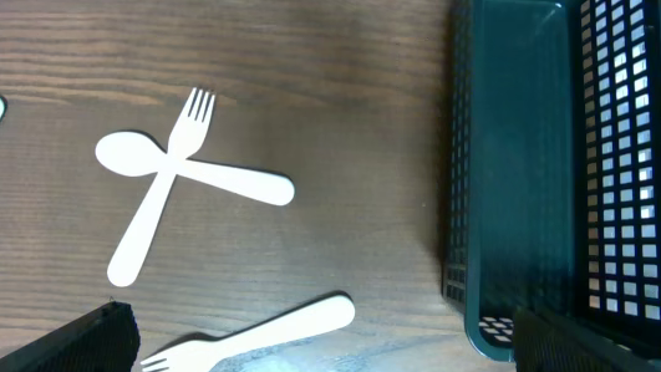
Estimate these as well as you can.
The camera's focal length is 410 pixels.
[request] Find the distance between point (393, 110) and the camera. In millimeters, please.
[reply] around 333mm
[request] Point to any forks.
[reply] (143, 232)
